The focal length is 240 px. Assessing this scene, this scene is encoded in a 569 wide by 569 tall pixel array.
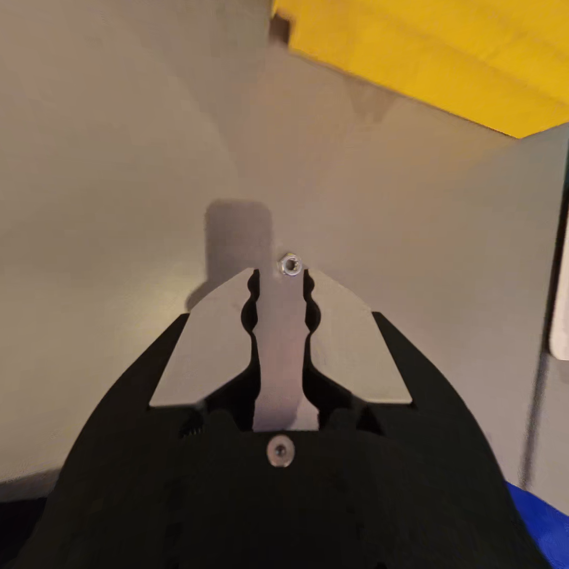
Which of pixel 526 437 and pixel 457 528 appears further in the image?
pixel 526 437

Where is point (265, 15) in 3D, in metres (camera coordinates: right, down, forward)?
(-0.014, -0.200, 0.178)

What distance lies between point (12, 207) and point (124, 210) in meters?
0.057

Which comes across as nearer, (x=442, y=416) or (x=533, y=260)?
(x=442, y=416)

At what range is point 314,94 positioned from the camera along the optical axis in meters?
0.192

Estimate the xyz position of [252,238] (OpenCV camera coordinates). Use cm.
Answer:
(-2.5, -3.5, 18.2)

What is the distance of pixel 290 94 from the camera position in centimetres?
18.6

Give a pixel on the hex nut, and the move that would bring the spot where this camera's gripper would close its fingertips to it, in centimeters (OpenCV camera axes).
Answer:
[289, 267], offset (0.6, -0.8, 4.7)

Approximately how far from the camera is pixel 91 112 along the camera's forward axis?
149 millimetres

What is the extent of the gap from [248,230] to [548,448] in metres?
0.471

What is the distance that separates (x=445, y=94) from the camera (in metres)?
0.208

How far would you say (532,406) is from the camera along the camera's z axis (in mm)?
297

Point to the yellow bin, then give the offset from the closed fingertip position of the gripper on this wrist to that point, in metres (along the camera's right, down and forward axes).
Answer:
(431, 61), offset (0.111, -0.159, 0.032)

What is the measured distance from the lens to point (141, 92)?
0.157m

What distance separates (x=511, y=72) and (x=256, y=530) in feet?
0.979

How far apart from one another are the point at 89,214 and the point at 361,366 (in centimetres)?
18.0

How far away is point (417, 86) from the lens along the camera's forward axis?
20.3 cm

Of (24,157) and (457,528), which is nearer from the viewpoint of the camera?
(457,528)

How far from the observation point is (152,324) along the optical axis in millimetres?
164
